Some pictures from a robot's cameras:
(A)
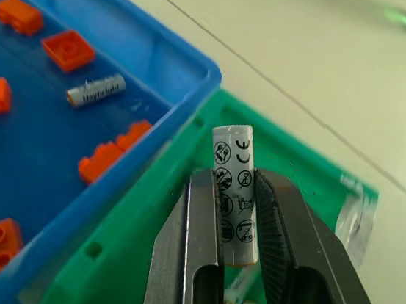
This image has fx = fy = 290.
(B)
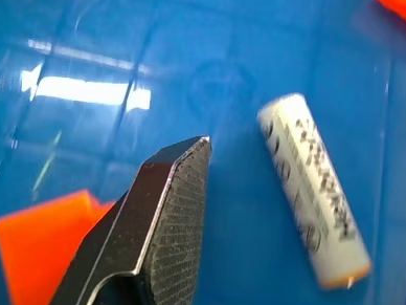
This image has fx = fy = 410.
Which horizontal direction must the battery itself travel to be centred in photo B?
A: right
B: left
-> B
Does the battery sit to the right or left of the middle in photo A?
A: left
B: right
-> A
